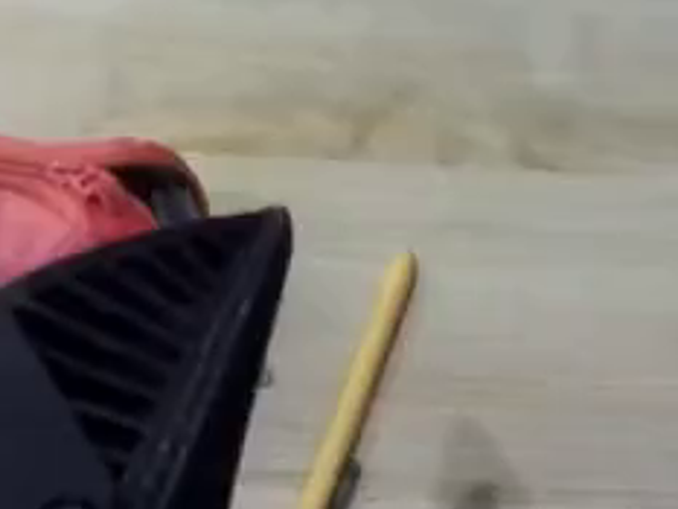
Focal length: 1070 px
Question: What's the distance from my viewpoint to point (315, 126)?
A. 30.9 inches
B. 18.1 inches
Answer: B. 18.1 inches

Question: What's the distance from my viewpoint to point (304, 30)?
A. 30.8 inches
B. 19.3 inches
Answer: B. 19.3 inches

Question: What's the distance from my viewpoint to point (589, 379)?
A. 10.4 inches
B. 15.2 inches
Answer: B. 15.2 inches

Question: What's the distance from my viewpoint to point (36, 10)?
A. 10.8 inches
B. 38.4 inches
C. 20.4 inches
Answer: C. 20.4 inches

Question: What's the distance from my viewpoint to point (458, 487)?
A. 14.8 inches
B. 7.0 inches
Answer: A. 14.8 inches

